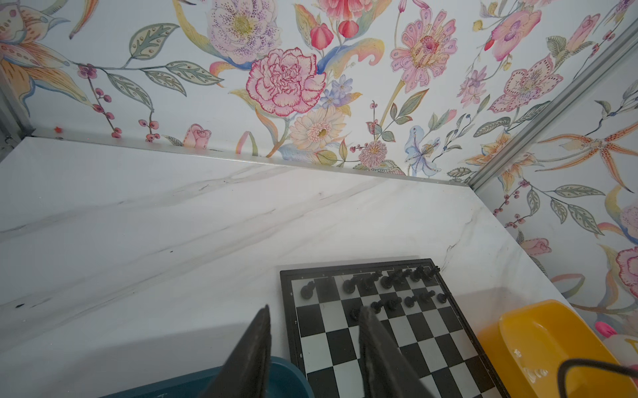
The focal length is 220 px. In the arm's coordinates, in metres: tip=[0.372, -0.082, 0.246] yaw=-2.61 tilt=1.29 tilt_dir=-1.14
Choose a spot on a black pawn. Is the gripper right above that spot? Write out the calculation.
Black pawn: pixel (306, 291)
Going straight down, the gripper lands: below the picture
Error right in the picture: about 0.061 m
Error up in the picture: about 0.112 m
Picture right, in the arm's axes = (cos(yaw), sin(yaw)) = (cos(-2.61), sin(-2.61)) = (-0.862, -0.507)
Picture up, in the arm's axes = (-sin(yaw), cos(yaw)) = (0.507, -0.862)
Move = error right * picture right + error up * picture up = 0.061 * (-0.862, -0.507) + 0.112 * (0.507, -0.862) = (0.004, -0.127) m
Goal = tip + move = (0.372, -0.082) + (0.004, -0.127) = (0.376, -0.209) m
Distance to move = sqrt(0.004^2 + (-0.127)^2) = 0.127 m
Lined up (within 0.02 m)? 0.127 >= 0.02, so no
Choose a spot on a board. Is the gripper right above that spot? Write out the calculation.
Board: pixel (428, 329)
Going straight down, the gripper lands: below the picture
Error right in the picture: about 0.266 m
Error up in the picture: about 0.083 m
Picture right, in the arm's axes = (cos(yaw), sin(yaw)) = (cos(-2.61), sin(-2.61)) = (-0.862, -0.507)
Picture up, in the arm's axes = (-sin(yaw), cos(yaw)) = (0.507, -0.862)
Move = error right * picture right + error up * picture up = 0.266 * (-0.862, -0.507) + 0.083 * (0.507, -0.862) = (-0.187, -0.206) m
Goal = tip + move = (0.372, -0.082) + (-0.187, -0.206) = (0.185, -0.288) m
Distance to move = sqrt((-0.187)^2 + (-0.206)^2) = 0.278 m
Lined up (within 0.02 m)? 0.278 >= 0.02, so no
